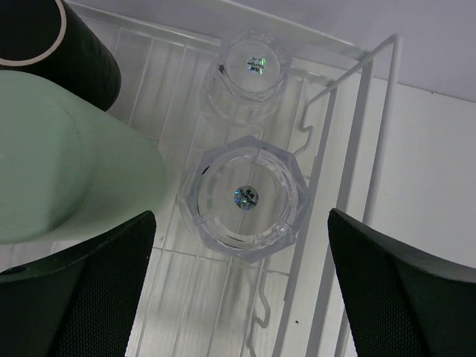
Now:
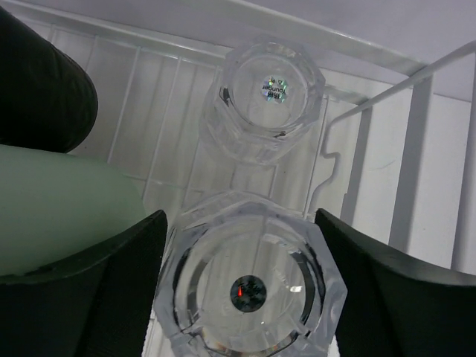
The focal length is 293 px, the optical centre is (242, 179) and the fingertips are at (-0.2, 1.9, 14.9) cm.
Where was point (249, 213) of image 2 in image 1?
[246, 146]
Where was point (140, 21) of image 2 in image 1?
[154, 16]
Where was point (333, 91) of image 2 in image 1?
[307, 75]
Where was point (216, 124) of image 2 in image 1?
[214, 92]
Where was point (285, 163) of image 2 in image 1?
[270, 135]
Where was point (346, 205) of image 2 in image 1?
[316, 165]
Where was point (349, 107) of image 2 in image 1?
[320, 89]
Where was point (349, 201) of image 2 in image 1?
[317, 162]
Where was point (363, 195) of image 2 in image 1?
[327, 157]
